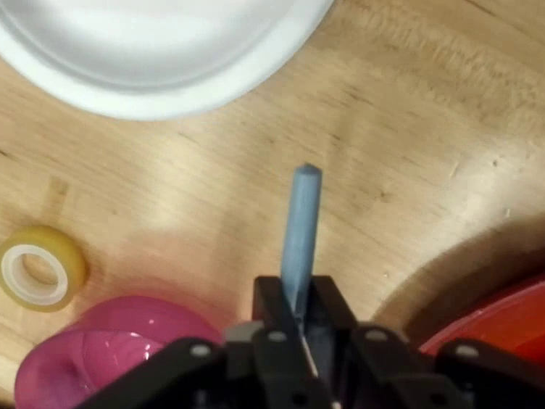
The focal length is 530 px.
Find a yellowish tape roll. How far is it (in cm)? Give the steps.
Location: (66, 257)
Endpoints: (7, 238), (73, 296)
Apparent span = √((73 − 7)² + (296 − 238)²) = 88 px
Physical span ≈ 4.4 cm
Distance = focal length × physical span / apparent span = 530 × 4.4 / 88 = 26.5 cm
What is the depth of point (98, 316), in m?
0.255
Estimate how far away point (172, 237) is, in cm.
25.6
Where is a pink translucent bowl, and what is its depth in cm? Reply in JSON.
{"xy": [150, 314], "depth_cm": 25.6}
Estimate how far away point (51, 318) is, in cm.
30.0
